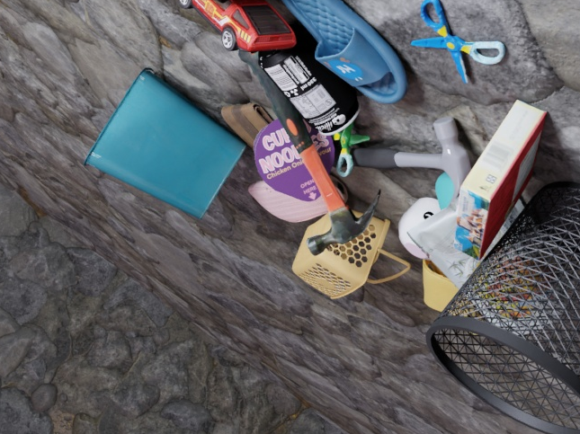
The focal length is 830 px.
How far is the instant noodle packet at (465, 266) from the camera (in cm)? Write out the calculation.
Endpoints: (538, 193), (428, 306)
True size: about 21.4 cm
Size in pixels = sqrt((538 - 428)^2 + (306 - 193)^2) = 158 px
Distance from the camera = focal length * true size / size in pixels = 830 * 21.4 / 158 = 112.4 cm
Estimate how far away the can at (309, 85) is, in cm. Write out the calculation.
Endpoints: (278, 50), (343, 129)
True size: about 13.8 cm
Size in pixels = sqrt((343 - 278)^2 + (129 - 50)^2) = 102 px
Distance from the camera = focal length * true size / size in pixels = 830 * 13.8 / 102 = 112.3 cm
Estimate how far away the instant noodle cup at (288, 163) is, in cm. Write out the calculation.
Endpoints: (255, 139), (332, 168)
True size: about 12.9 cm
Size in pixels = sqrt((332 - 255)^2 + (168 - 139)^2) = 82 px
Distance from the camera = focal length * true size / size in pixels = 830 * 12.9 / 82 = 130.6 cm
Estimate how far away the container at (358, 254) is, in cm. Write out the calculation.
Endpoints: (291, 265), (409, 265)
True size: about 20.6 cm
Size in pixels = 409 - 291 = 118 px
Distance from the camera = focal length * true size / size in pixels = 830 * 20.6 / 118 = 144.9 cm
